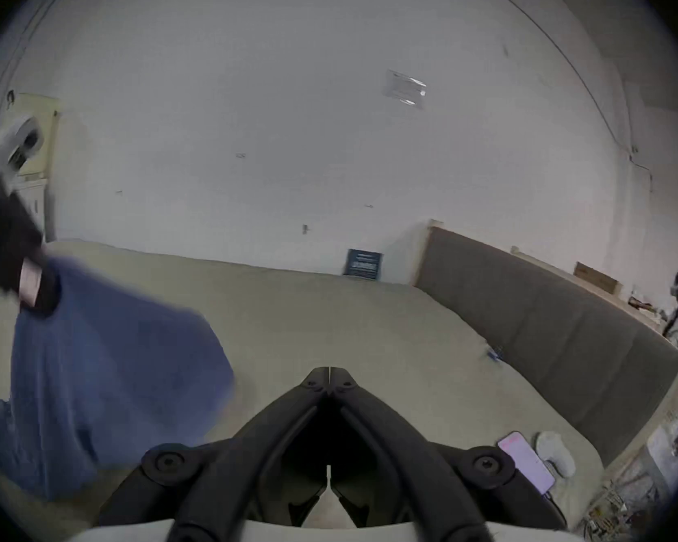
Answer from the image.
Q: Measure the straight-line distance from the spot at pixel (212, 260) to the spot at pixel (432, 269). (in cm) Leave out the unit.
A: 100.5
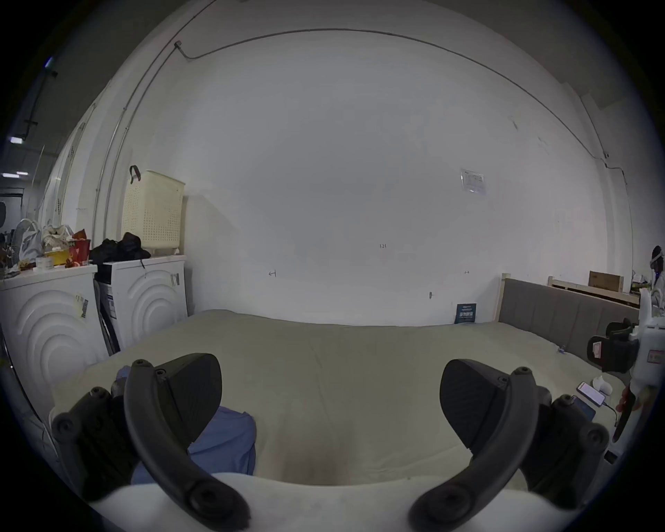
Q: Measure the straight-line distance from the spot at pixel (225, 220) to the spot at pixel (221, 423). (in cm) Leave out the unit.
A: 113.1
